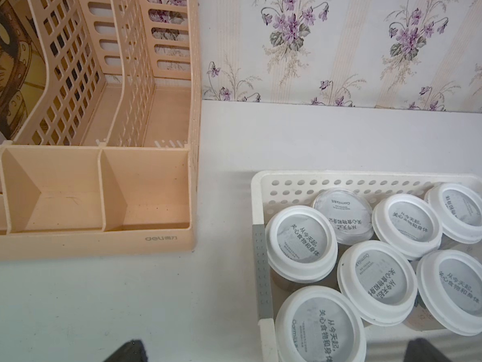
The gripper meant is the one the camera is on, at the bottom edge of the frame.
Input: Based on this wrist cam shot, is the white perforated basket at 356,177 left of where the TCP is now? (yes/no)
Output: no
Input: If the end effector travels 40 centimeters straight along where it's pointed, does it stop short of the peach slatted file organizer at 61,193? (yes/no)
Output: no
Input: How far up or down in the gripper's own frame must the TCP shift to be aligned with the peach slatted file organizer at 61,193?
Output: down: 42 millimeters
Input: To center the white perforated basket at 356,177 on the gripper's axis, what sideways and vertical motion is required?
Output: right: 92 millimeters, down: 36 millimeters
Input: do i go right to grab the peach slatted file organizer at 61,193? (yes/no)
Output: no
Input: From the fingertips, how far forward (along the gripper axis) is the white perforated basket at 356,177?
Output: 231 millimeters
